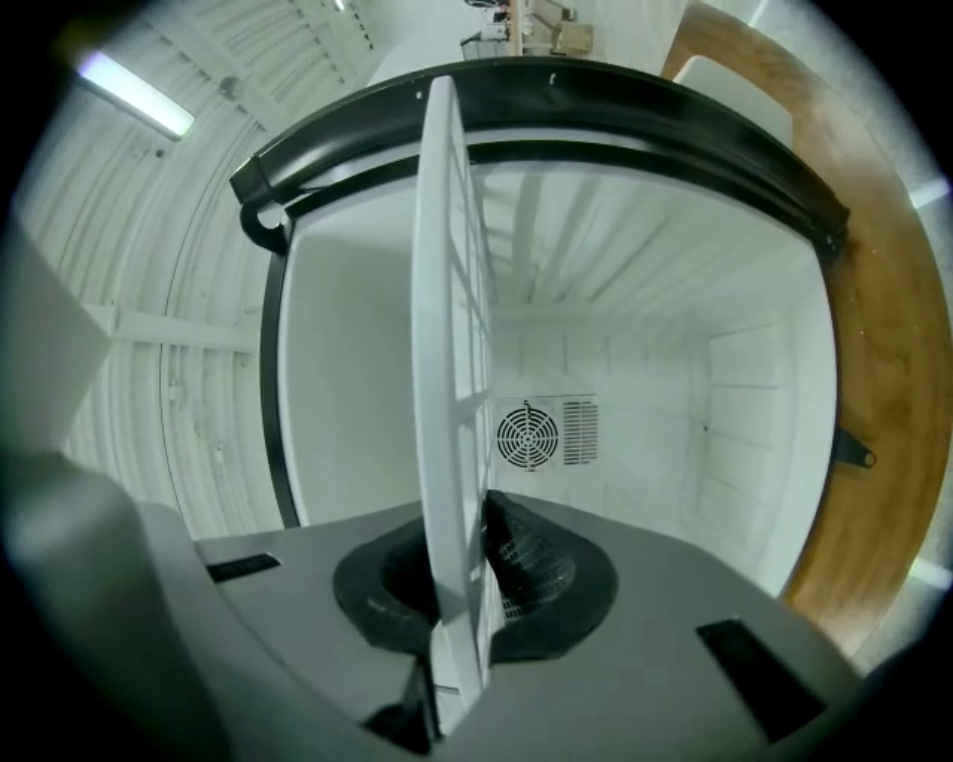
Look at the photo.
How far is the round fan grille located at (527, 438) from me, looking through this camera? 28.7 centimeters
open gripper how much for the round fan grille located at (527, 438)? 7.9 centimeters
